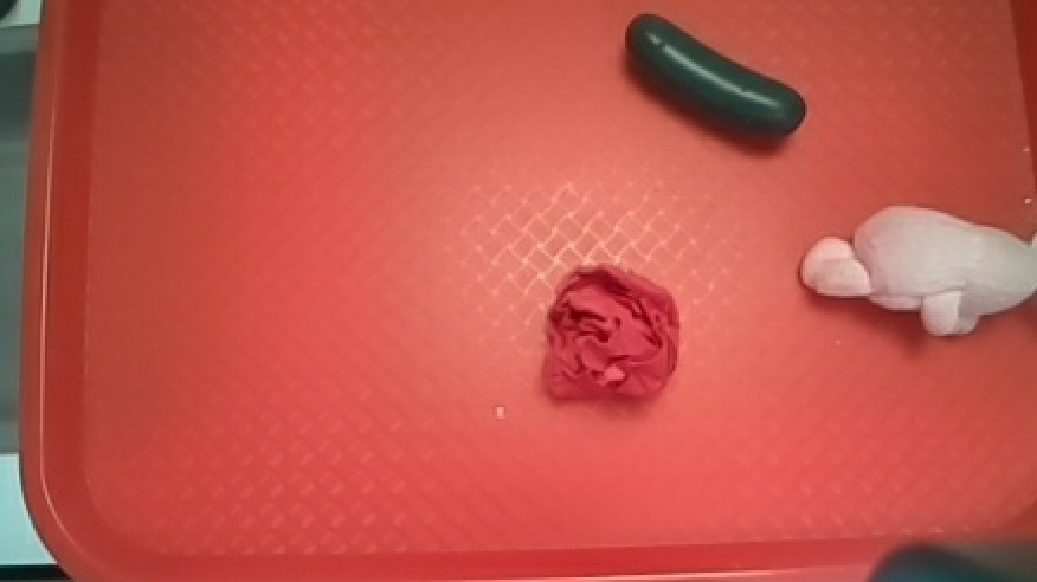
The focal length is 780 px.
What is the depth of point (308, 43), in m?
0.31
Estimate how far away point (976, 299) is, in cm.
27.4
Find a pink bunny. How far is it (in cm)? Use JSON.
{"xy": [943, 268], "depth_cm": 27.0}
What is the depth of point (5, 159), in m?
0.30
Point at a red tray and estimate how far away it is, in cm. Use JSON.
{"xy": [332, 493], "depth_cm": 29.4}
